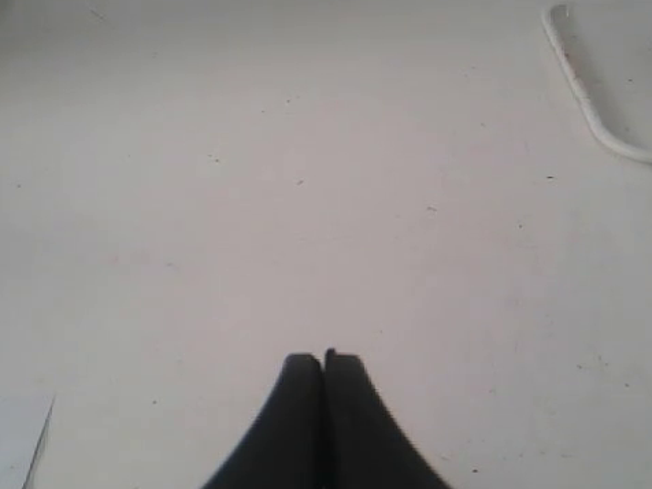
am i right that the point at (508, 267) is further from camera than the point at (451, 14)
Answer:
no
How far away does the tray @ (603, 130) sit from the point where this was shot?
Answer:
390 millimeters
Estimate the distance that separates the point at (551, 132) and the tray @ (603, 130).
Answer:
28 millimeters
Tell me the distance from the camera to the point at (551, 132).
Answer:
403 millimeters
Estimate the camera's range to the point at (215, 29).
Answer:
514 millimeters
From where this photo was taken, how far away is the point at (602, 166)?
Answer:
378 millimeters
